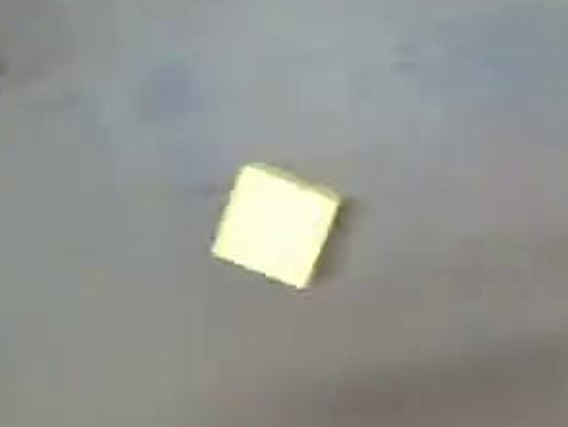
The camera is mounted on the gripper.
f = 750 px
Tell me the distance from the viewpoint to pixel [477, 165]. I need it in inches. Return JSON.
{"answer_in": 20.1}
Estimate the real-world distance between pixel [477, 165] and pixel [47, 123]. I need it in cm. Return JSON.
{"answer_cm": 29.5}
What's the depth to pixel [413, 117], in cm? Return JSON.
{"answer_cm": 51.4}
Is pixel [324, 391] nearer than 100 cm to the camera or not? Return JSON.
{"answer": true}
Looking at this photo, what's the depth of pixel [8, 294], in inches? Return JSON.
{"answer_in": 22.2}
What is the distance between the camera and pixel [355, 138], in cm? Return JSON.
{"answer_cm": 52.1}
